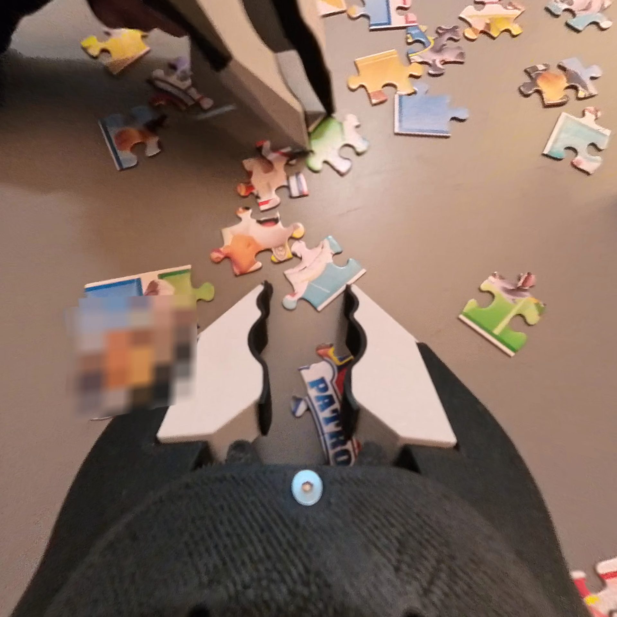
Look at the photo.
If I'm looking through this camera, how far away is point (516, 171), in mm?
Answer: 171mm
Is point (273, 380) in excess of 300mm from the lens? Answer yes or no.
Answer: no
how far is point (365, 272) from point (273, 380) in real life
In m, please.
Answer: 0.08m
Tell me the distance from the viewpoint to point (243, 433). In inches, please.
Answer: 3in
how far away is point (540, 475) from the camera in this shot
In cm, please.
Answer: 14cm
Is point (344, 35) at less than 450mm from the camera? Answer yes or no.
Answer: yes
